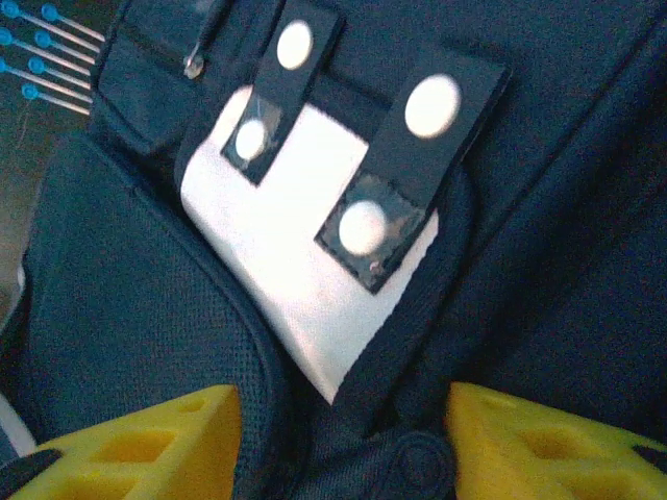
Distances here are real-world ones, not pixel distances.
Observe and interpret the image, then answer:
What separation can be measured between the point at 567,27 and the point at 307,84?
65 millimetres

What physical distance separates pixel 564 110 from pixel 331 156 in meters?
0.054

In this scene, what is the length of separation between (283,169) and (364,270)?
4.3cm

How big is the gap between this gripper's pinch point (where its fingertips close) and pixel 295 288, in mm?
33

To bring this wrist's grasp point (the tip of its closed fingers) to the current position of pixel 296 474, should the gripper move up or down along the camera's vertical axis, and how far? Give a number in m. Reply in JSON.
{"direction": "down", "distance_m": 0.024}

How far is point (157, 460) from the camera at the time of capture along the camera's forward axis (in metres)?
0.061

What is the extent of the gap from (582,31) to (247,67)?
101mm

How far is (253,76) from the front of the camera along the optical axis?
0.135m

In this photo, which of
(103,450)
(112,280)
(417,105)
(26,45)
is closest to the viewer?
(103,450)

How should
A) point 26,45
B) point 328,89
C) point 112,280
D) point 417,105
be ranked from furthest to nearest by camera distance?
point 26,45 > point 112,280 > point 328,89 > point 417,105

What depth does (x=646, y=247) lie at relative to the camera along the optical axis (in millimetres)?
72

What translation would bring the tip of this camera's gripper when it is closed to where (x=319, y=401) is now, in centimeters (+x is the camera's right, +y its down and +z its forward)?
(-0.6, 0.5, 1.5)

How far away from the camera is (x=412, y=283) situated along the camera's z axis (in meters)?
0.086

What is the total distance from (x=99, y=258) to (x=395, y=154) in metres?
0.139

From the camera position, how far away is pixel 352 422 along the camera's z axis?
9.4 centimetres

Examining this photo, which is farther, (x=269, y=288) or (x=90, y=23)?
(x=90, y=23)

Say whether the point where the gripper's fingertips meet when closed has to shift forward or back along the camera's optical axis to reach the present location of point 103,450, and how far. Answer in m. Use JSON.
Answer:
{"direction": "back", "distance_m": 0.028}

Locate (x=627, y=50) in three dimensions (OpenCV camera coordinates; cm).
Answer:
(5.0, -3.5, 6.9)

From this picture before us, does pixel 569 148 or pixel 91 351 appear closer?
pixel 569 148

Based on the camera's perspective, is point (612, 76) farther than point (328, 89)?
No

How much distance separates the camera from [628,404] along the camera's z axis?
0.235 ft

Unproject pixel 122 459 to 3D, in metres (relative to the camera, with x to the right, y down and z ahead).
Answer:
(-0.037, 0.036, 0.070)

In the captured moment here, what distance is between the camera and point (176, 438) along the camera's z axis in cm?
6.7

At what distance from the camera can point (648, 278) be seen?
0.233ft

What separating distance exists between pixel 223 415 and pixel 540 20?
10.0cm

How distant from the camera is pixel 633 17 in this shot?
0.226 feet

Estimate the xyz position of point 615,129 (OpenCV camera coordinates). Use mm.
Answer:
(48, -22, 70)
